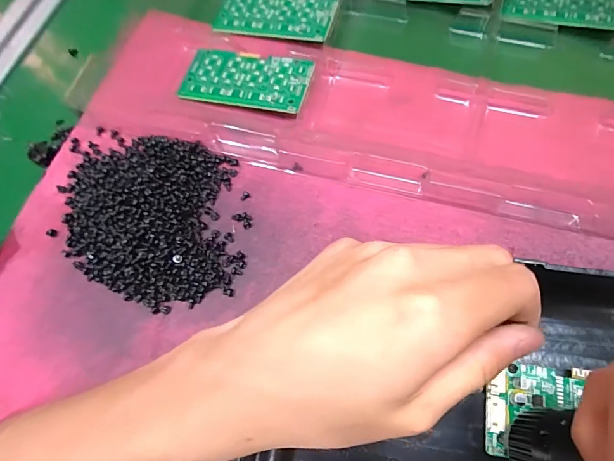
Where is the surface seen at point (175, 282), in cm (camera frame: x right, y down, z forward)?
(-8.0, 3.2, 24.6)

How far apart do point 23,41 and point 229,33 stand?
0.18m

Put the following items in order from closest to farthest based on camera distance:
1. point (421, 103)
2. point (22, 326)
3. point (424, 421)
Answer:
1. point (424, 421)
2. point (22, 326)
3. point (421, 103)

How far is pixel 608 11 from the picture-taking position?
0.30 metres

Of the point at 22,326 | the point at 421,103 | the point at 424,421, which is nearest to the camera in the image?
the point at 424,421

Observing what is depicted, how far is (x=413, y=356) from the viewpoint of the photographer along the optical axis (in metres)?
0.12

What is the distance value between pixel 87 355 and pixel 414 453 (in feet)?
0.63

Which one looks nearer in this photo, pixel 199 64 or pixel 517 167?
pixel 517 167

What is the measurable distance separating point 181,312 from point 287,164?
0.12 m

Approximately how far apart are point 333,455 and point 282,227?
0.14m

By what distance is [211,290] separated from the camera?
0.24 metres

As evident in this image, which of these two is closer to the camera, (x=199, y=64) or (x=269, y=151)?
(x=269, y=151)

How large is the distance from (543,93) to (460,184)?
9.9cm

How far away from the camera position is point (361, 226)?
0.833 ft

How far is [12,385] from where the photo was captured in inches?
9.23

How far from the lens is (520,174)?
0.26m

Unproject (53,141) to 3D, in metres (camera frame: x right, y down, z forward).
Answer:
(-0.186, -0.065, 0.309)

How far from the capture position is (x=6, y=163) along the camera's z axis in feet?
1.03

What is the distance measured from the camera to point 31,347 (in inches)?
9.46

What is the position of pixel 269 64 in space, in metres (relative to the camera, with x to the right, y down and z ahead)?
(-0.027, -0.123, 0.301)

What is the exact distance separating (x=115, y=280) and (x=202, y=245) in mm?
56

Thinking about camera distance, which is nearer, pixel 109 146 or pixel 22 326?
pixel 22 326

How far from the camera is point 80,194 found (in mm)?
274
